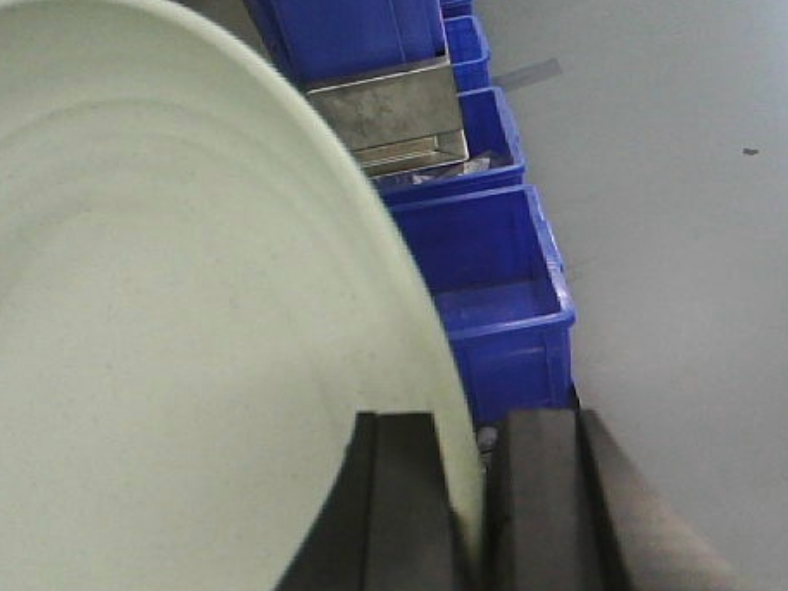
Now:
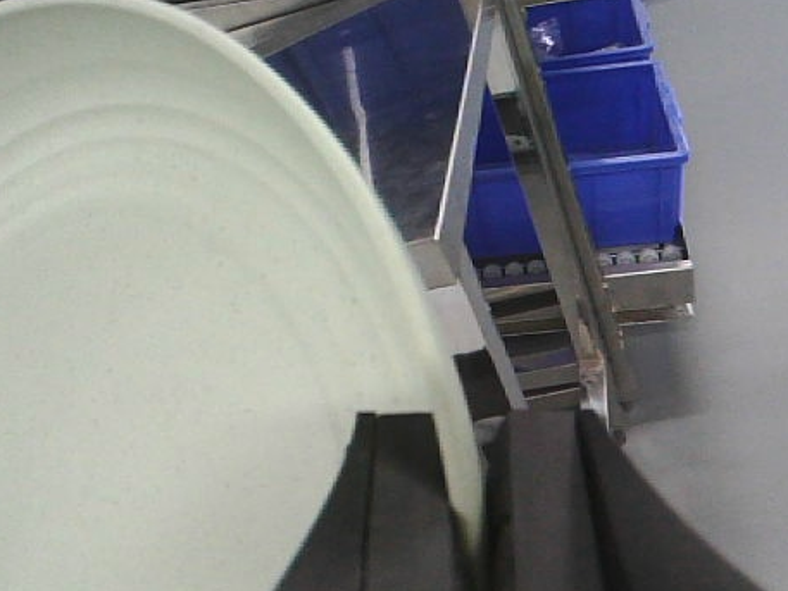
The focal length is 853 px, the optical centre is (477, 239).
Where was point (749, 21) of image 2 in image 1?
[620, 105]
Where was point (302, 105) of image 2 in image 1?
moved
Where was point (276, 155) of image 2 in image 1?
moved
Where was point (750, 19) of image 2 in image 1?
[621, 103]
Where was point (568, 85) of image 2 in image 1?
[430, 219]
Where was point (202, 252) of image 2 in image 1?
moved
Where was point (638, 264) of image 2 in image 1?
hidden
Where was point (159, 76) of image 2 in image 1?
moved
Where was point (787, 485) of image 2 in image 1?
out of view
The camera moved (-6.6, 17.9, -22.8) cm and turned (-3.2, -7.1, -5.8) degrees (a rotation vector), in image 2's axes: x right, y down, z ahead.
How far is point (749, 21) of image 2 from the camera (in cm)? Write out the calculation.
In image 1: (620, 105)
Lens distortion: small
Corrected for the turn = (620, 105) rotated by (3.2, 7.1, 5.8) degrees = (749, 72)
Parallax in y = 72 - 21 = 51 px
Pixels from centre = 72 - 239 = -167 px
Depth = (focal length · move down - pixels from centre · move ahead) / parallax = (853 · 17.9 - (-167) · (-22.8)) / 51 = (15268.7 - 3807.6) / 51 = 11461.1 / 51 = 224.7 cm
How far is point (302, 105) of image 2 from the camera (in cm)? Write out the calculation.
In image 1: it moved, so can't triangulate
Depth by eye ≈ 12.7 cm
